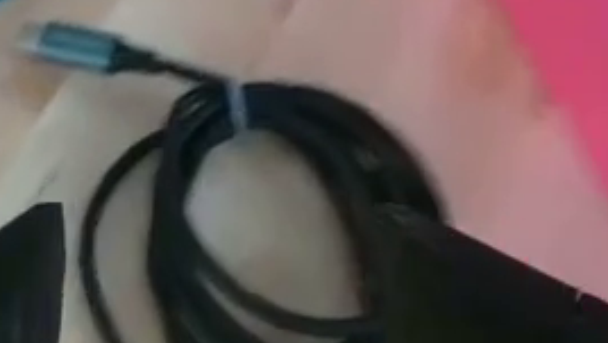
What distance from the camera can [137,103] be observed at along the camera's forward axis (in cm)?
20.3

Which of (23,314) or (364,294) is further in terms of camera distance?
(364,294)

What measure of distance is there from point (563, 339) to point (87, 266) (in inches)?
5.24

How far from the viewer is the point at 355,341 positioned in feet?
0.62

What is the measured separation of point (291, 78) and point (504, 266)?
13.9 cm

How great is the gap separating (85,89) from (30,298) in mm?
127

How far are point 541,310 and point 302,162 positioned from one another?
0.14m

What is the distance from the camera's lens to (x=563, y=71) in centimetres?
24.3

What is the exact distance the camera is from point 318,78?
226mm

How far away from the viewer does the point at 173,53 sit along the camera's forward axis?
0.21 m

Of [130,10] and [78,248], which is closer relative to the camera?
[78,248]

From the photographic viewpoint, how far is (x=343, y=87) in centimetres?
22.7

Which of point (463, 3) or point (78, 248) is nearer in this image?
point (78, 248)

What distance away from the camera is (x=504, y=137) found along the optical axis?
241 mm

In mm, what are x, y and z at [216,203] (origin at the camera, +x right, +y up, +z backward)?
(-24, -8, -202)

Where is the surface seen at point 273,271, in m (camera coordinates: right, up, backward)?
(-0.009, -0.026, -0.202)

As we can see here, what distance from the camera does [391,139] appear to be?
0.699 ft

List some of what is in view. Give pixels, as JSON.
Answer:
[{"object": "black cord", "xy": [234, 257]}]
